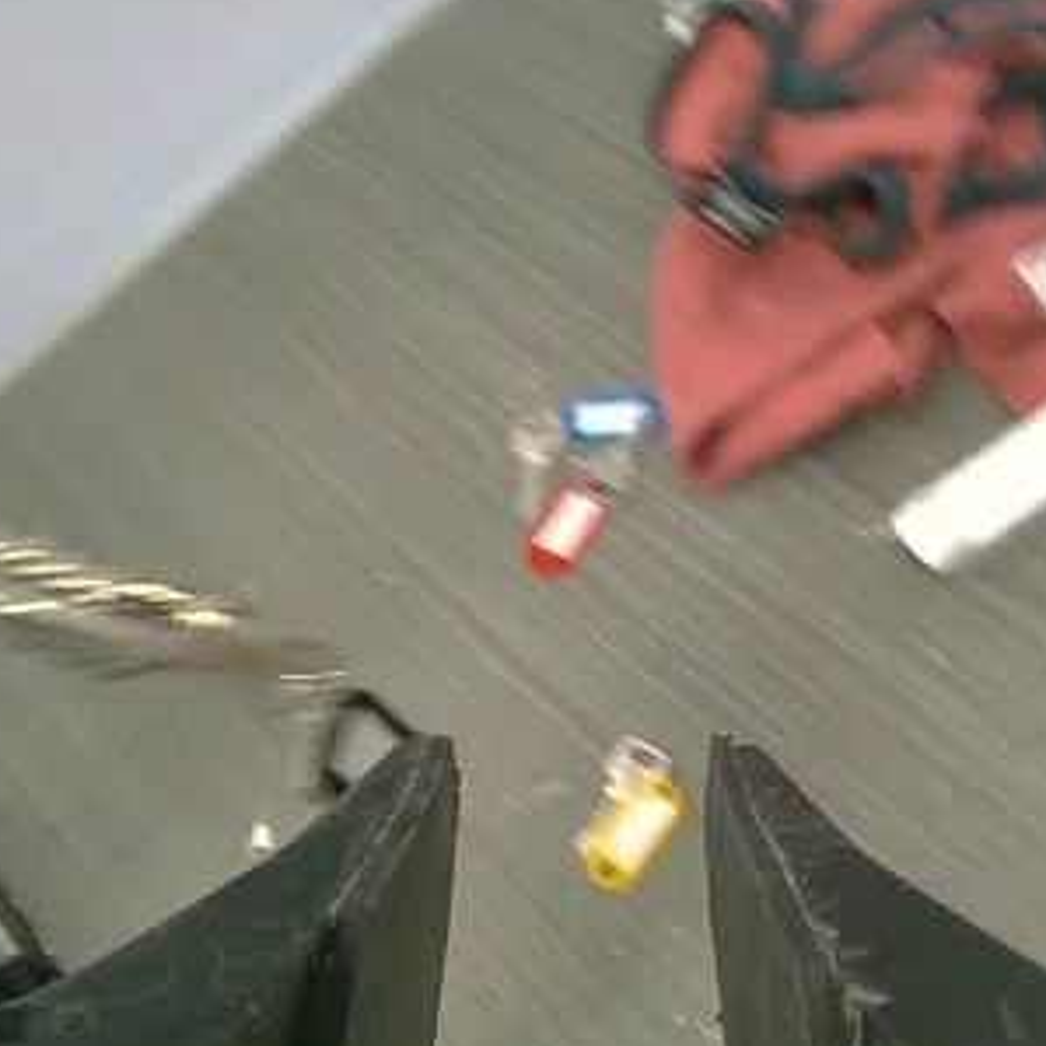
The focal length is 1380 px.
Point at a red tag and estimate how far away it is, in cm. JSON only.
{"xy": [571, 519], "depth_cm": 61.1}
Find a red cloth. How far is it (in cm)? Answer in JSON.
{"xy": [781, 337], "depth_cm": 59.2}
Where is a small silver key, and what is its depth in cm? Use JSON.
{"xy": [533, 435], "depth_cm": 63.8}
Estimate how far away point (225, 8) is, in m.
0.766
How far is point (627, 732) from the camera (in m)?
0.563
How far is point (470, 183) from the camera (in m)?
0.721
